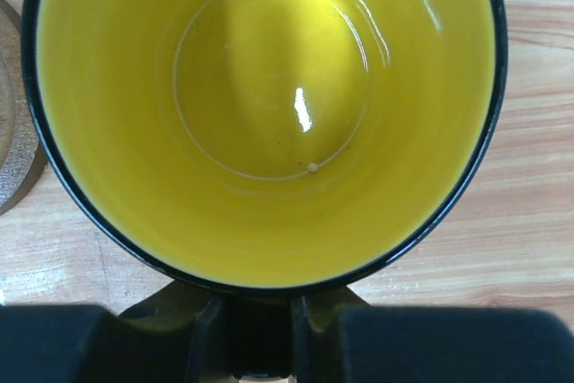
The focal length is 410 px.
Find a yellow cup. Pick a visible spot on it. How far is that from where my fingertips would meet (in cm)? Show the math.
Where the fingertips would meet: at (266, 238), depth ≈ 14.9 cm
Yellow cup: at (266, 103), depth ≈ 14.4 cm
Ahead = object depth - fingertip depth = 14.4 - 14.9 = -0.5 cm
Right of the fingertips ≈ 0.0 cm
Down from the fingertips ≈ -4.8 cm
Total distance = √(ahead² + right² + down²) = √((-0.5)² + 0.0² + (-4.8)²) = 4.8 cm
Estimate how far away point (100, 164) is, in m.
0.09
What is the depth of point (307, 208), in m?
0.11
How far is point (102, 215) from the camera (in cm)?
7.9
